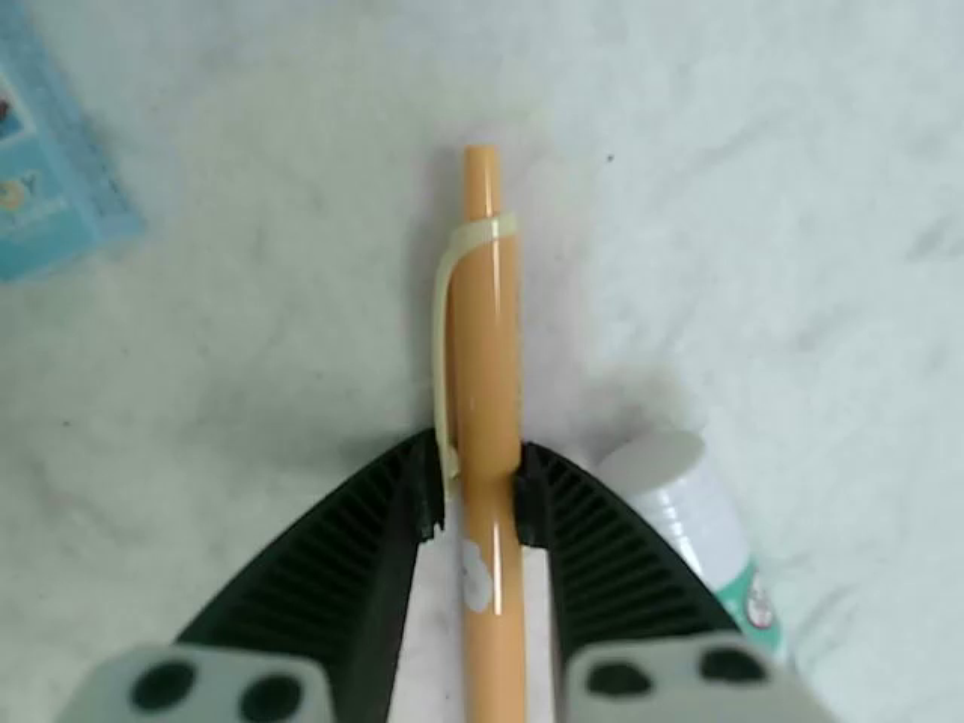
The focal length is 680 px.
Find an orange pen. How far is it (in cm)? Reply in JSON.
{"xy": [485, 347], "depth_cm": 12.0}
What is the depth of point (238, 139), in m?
0.111
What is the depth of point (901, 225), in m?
0.126
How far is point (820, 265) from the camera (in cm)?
12.7
